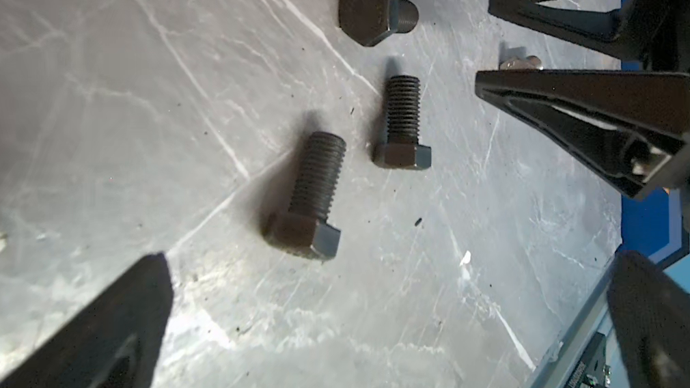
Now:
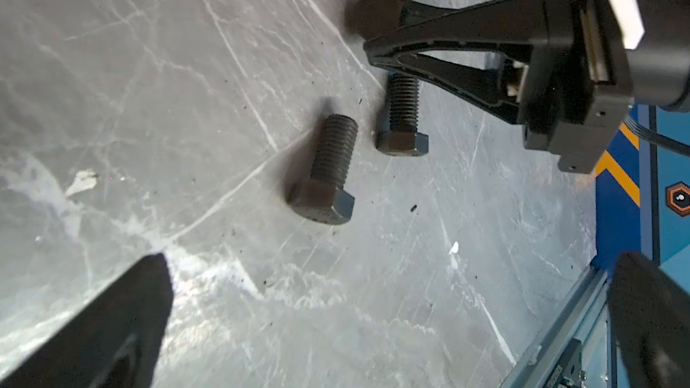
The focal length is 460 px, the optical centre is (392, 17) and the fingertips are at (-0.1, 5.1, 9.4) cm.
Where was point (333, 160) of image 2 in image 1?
[316, 187]
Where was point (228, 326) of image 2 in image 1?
[192, 385]
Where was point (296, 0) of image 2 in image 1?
[269, 1]
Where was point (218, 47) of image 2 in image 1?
[168, 65]
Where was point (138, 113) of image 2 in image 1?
[60, 154]
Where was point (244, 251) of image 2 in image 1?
[210, 297]
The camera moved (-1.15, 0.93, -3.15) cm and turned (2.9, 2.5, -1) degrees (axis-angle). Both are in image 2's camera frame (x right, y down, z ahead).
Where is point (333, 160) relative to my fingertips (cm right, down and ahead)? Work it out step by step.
Match in image 1: (316, 187)
Lens distortion: small
Corrected for the turn = (316, 187) rotated by (-2.9, -2.5, 1) degrees = (290, 214)
Parallax in y = 214 - 160 = 54 px
Pixels from centre = 214 - 17 = 197 px
Depth = (focal length * move down - pixels from centre * move ahead) / parallax = (460 * 0.93 - 197 * (-3.15)) / 54 = (427.8 - (-620.55)) / 54 = 1048.35 / 54 = 19.4 cm
Right of the camera: about -2.5 cm
Down from the camera: about 5.6 cm
From the fingertips = (right, down, depth) - fingertips = (-2.5, 5.6, 19.4) - (-0.1, 5.1, 9.4) = (-2.4, 0.5, 10.0) cm
Would the fingertips close on that exact spot? no
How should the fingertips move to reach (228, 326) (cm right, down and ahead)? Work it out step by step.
Match in image 1: (192, 385)
Lens distortion: small
Corrected for the turn = (192, 385) rotated by (-2.9, -2.5, 1) degrees = (151, 429)
Parallax in y = 429 - 326 = 103 px
Pixels from centre = 429 - 17 = 412 px
Depth = (focal length * move down - pixels from centre * move ahead) / parallax = (460 * 0.93 - 412 * (-3.15)) / 103 = (427.8 - (-1297.8)) / 103 = 1725.6 / 103 = 16.8 cm
Right of the camera: about -6.0 cm
Down from the camera: about 10.5 cm
From the fingertips = (right, down, depth) - fingertips = (-6.0, 10.5, 16.8) - (-0.1, 5.1, 9.4) = (-5.9, 5.4, 7.4) cm
Would the fingertips close on that exact spot? no
